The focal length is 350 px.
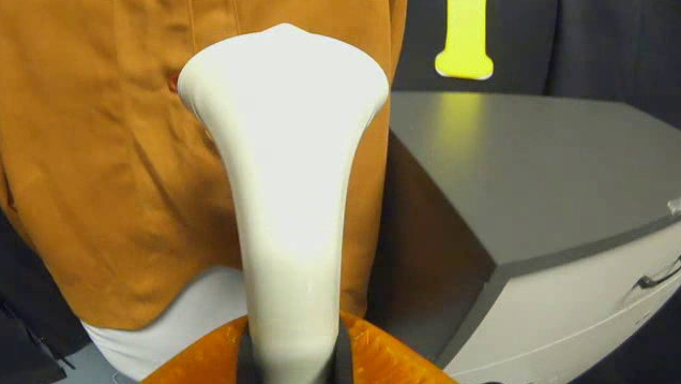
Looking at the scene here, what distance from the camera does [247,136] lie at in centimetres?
11.8

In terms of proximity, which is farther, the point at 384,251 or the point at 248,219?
the point at 384,251

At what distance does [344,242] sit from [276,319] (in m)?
0.19

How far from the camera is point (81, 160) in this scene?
0.23m

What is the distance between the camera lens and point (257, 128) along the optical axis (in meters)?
0.12

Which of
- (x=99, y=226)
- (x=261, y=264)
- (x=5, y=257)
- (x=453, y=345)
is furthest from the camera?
(x=5, y=257)

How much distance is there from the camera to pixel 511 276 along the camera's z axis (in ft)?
0.49

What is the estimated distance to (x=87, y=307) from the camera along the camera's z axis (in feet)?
0.94

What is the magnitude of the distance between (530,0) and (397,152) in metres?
0.78

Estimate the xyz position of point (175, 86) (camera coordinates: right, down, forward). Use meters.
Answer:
(-0.120, -0.089, 0.226)

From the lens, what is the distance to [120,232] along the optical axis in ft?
0.88

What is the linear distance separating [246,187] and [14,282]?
46.82 inches

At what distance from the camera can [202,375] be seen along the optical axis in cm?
9.0

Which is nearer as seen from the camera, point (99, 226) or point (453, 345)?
point (453, 345)

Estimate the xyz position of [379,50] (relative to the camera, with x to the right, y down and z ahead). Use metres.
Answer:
(0.031, -0.118, 0.238)

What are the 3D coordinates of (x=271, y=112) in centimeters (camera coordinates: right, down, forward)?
(-2.4, -3.2, 11.9)

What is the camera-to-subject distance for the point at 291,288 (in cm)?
11.5

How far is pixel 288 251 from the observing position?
0.12m

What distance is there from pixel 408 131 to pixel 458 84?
56.8 centimetres

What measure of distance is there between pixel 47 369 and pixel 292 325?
1562 mm

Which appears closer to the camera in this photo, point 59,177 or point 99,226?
point 59,177

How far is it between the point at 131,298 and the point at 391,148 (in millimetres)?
302

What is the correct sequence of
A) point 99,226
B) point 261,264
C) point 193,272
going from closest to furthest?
point 261,264
point 99,226
point 193,272
